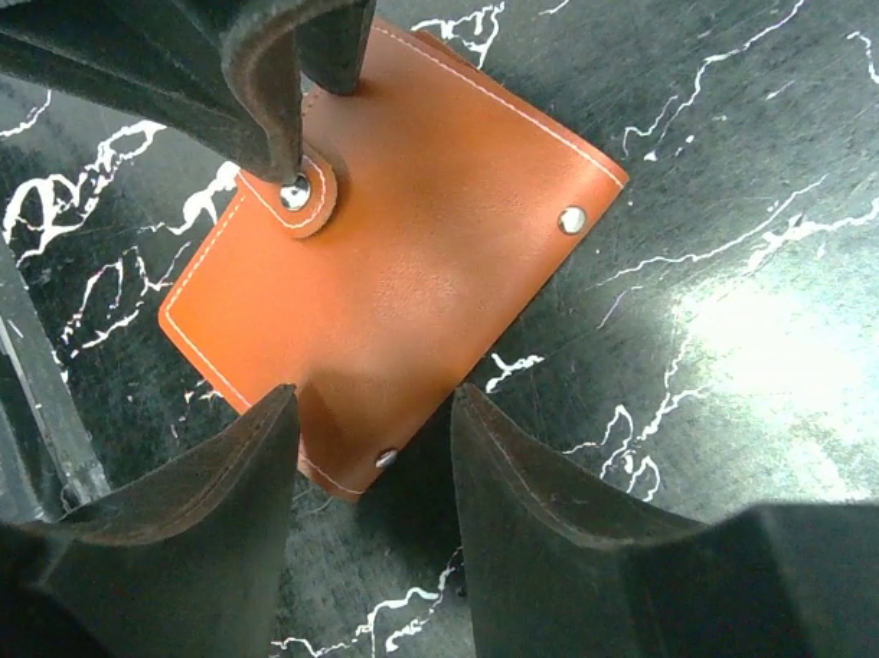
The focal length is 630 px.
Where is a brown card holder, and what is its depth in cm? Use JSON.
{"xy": [346, 297], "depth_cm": 15.8}
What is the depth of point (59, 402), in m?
0.213
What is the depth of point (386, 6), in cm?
17.3
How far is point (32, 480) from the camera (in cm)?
22.1
